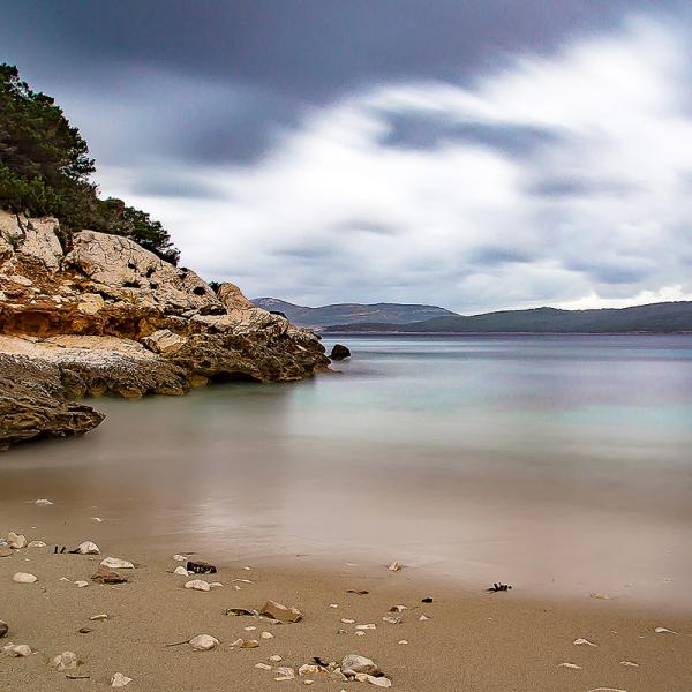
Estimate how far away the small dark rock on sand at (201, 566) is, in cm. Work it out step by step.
Edge pixels: (185, 567), (216, 568)
Actual span ≈ 23.4 cm
Span in pixels = sqrt((216 - 185)^2 + (568 - 567)^2) = 31 px
Focal length ≈ 670 px
Distance = focal length * actual span / span in pixels = 670 * 23.4 / 31 = 505.7 cm
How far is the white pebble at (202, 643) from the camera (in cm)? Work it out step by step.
Edge pixels: (188, 642), (219, 642)
Actual span ≈ 15.7 cm
Span in pixels = 219 - 188 = 31 px
Distance = focal length * actual span / span in pixels = 670 * 15.7 / 31 = 339.3 cm
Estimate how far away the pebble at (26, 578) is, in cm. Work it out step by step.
Edge pixels: (12, 576), (37, 579)
Actual span ≈ 16.6 cm
Span in pixels = sqrt((37 - 12)^2 + (579 - 576)^2) = 25 px
Distance = focal length * actual span / span in pixels = 670 * 16.6 / 25 = 444.9 cm
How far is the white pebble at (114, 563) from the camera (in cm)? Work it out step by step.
Edge pixels: (100, 561), (134, 567)
Actual span ≈ 25.2 cm
Span in pixels = sqrt((134 - 100)^2 + (567 - 561)^2) = 35 px
Distance = focal length * actual span / span in pixels = 670 * 25.2 / 35 = 482.4 cm
